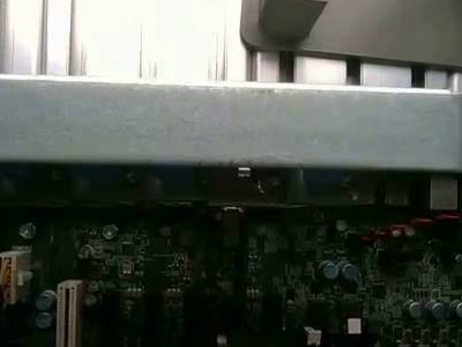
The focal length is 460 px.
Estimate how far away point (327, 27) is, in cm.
25.9
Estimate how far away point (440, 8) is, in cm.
26.4
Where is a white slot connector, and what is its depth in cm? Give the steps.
Position in the image: (13, 277)
Endpoints: (10, 251), (10, 303)
Span in pixels = 303 - 251 = 52 px
True span ≈ 2.4 cm
Distance = focal length * true span / span in pixels = 460 * 2.4 / 52 = 21.2 cm
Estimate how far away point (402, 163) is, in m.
0.091
